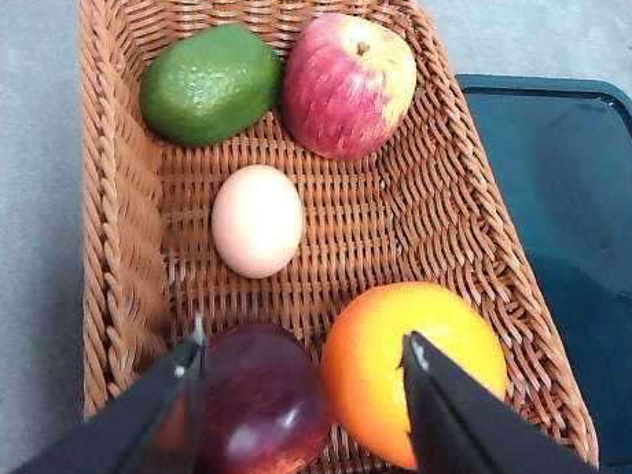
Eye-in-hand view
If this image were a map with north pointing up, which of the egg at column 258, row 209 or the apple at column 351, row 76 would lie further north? the apple
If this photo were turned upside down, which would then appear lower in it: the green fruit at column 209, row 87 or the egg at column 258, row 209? the green fruit
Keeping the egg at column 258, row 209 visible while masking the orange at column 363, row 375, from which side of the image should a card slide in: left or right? right
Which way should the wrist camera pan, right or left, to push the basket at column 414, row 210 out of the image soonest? left
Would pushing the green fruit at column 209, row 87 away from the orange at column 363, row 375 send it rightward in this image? no
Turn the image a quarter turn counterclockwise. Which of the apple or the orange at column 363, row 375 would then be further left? the apple
